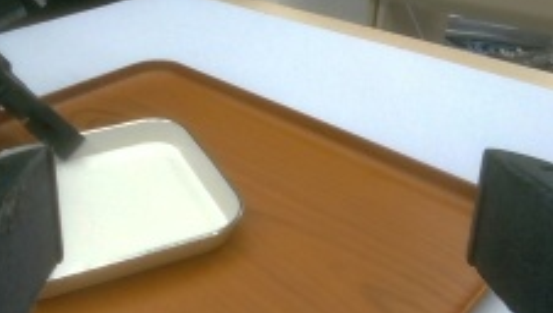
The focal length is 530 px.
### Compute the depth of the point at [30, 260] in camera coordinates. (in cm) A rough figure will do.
Its depth is about 8 centimetres.

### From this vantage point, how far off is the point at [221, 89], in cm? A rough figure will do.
Looks like 49 centimetres.

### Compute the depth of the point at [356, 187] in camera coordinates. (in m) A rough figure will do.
Estimated at 0.38 metres.

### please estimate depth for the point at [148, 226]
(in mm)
It's about 331 millimetres away.

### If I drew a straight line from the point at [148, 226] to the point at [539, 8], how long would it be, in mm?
Looks like 1042 millimetres.

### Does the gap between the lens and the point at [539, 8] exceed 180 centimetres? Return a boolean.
False

